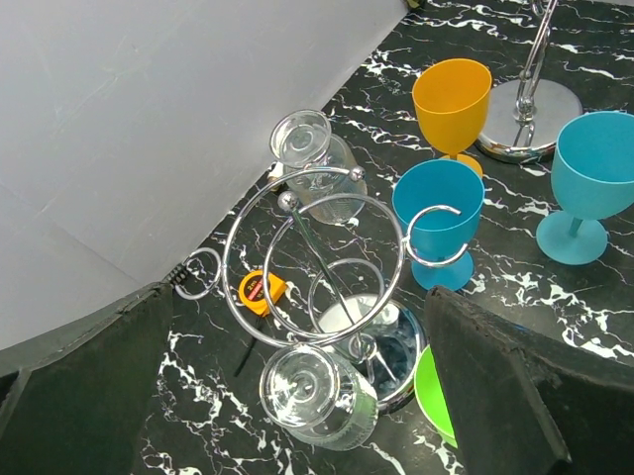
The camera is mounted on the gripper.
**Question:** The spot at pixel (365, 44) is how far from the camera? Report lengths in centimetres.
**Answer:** 78.5

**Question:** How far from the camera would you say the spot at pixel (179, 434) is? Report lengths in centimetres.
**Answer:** 53.7

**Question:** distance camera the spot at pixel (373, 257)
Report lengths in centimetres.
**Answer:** 58.6

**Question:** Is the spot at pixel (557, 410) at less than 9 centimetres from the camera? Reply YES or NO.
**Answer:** YES.

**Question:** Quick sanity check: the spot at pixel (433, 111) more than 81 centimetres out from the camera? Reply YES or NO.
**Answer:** NO.

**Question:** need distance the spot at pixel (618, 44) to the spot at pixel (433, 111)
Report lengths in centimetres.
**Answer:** 36.4

